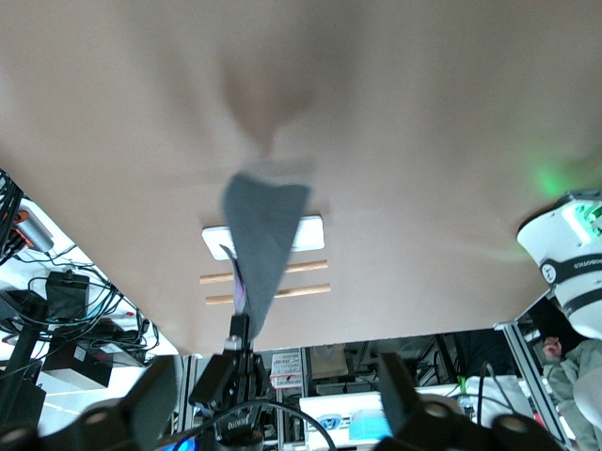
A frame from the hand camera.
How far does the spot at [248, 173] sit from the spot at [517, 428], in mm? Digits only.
540
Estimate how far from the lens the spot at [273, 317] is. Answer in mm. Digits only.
1047
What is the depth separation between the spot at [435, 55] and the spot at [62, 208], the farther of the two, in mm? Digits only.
172
